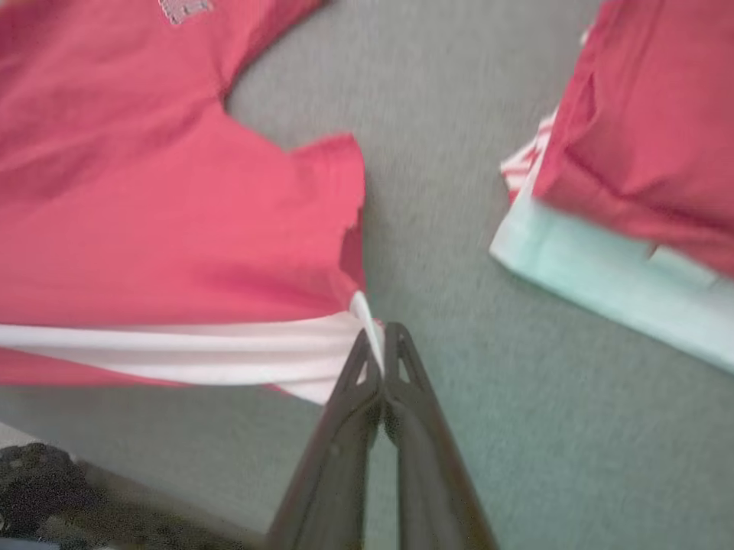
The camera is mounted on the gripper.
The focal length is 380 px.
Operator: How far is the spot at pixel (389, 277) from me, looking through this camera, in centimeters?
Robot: 18.8
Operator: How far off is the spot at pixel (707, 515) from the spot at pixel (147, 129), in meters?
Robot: 0.335
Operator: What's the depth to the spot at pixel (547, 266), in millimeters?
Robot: 160
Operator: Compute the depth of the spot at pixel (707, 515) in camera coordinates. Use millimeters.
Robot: 136
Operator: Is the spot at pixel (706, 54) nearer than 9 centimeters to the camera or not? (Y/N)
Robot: N
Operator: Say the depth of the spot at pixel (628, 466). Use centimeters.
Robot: 14.7
